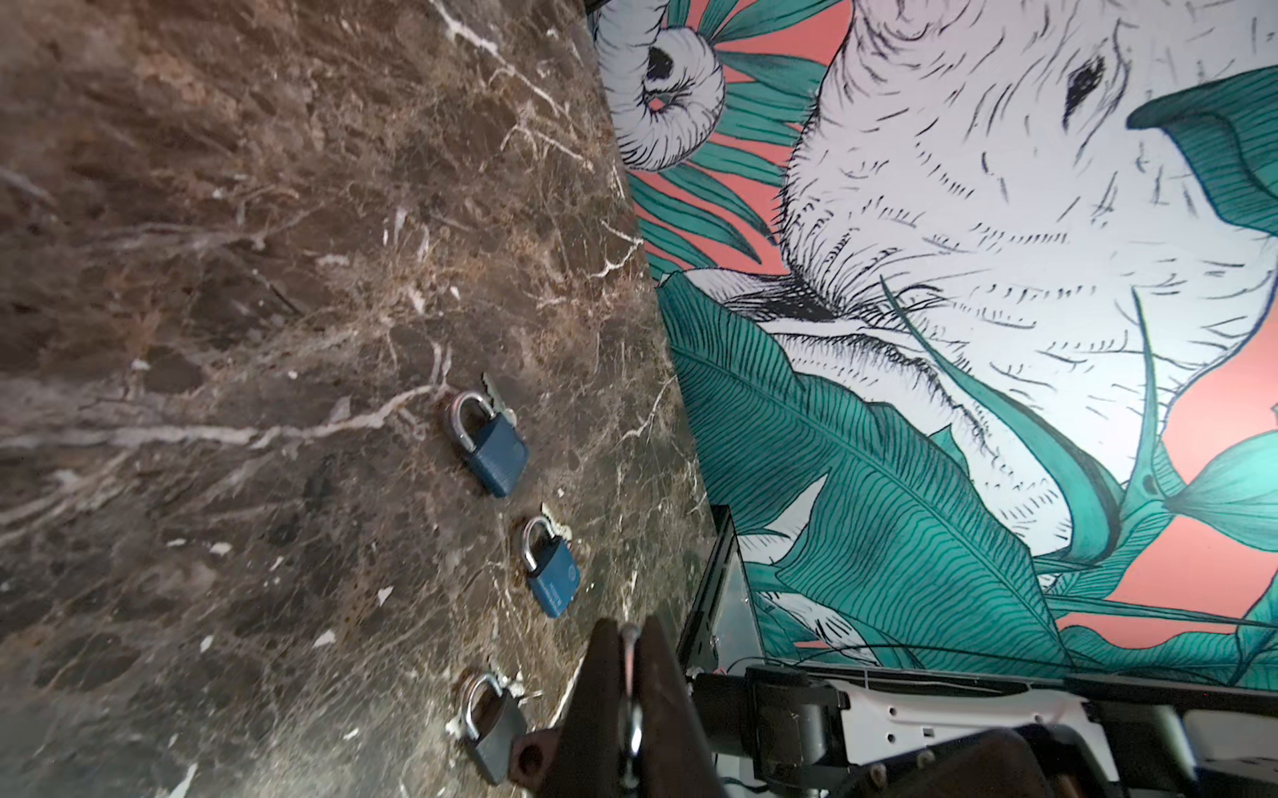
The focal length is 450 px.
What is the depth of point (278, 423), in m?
0.185
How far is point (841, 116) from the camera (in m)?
0.542
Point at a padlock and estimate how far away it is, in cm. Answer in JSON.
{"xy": [494, 450], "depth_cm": 27.2}
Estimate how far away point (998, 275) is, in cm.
51.9
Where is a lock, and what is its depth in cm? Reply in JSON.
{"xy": [490, 743], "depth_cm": 23.8}
